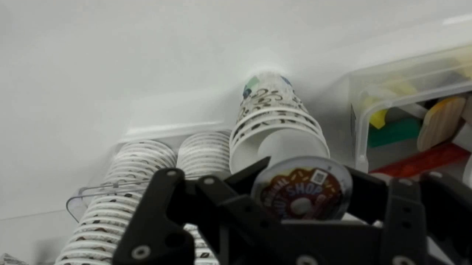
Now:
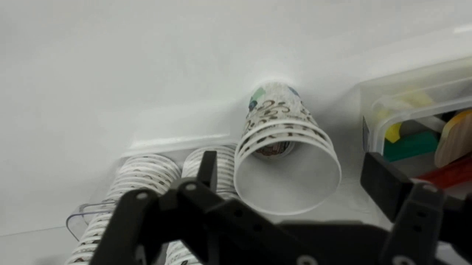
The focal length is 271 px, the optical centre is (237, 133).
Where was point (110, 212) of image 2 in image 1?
[109, 195]
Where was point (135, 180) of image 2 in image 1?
[132, 165]
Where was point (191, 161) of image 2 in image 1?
[186, 147]
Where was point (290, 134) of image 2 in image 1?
[282, 120]
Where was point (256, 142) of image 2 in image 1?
[251, 128]
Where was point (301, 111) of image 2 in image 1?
[293, 99]
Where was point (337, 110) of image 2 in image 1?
[327, 98]
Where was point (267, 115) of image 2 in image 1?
[260, 103]
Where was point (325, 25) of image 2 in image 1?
[316, 15]
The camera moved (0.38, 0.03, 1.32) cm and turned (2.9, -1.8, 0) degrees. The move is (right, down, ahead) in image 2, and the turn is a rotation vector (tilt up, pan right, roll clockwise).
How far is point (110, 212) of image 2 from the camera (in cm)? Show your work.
Same point in image 1: (109, 195)
Lens distortion: small
Without the rotation = (109, 195) rotated by (-2.9, 1.8, 0) degrees = (118, 209)
Disparity in x = 118 - 110 = 8 px, too small to triangulate
Depth ≈ 30.1 cm
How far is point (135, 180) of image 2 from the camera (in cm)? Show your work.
Same point in image 1: (132, 165)
Lens distortion: small
Without the rotation = (132, 165) rotated by (-2.9, 1.8, 0) degrees = (141, 179)
Disparity in x = 141 - 135 = 6 px, too small to triangulate
Depth ≈ 34.2 cm
